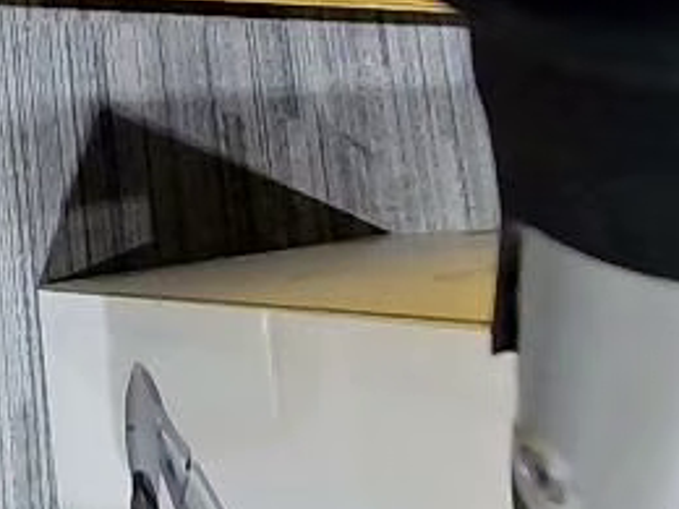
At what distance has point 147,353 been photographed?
1.433 feet

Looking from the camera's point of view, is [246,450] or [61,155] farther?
[61,155]

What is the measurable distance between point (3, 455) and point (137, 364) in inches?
7.23

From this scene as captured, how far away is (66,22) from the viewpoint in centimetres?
59.4

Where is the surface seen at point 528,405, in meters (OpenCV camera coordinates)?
(0.019, 0.015, 0.090)

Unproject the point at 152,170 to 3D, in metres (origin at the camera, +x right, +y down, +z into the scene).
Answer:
(-0.155, -0.069, 0.633)

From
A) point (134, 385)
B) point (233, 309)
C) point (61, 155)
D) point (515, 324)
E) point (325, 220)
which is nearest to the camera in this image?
point (515, 324)

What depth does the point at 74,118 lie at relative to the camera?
1.956ft

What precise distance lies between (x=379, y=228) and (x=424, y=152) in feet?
0.33

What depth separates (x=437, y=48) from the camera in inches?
32.81

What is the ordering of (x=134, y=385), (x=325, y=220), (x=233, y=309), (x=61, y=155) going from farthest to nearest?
(x=325, y=220) > (x=61, y=155) > (x=134, y=385) > (x=233, y=309)

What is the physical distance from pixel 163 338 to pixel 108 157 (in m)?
0.25

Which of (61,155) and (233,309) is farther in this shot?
(61,155)

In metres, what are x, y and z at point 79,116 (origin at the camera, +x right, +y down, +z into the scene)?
(-0.208, -0.111, 0.599)

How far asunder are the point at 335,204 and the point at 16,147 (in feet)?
0.98

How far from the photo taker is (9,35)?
56.9cm

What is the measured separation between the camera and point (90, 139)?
60.3 cm

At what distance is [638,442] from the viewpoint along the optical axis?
0.08 meters

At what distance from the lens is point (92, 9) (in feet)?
2.00

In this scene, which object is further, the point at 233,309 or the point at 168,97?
the point at 168,97

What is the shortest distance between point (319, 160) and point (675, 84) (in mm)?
679

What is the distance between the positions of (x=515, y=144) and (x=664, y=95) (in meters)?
0.01

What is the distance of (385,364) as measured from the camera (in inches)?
11.15
